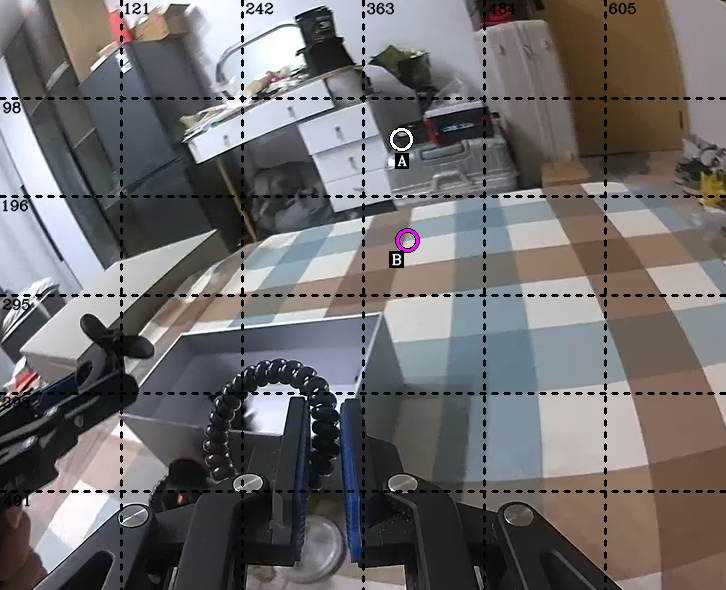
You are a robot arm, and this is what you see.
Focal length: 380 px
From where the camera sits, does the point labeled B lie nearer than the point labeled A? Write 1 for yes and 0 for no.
1
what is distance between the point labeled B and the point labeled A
1102 mm.
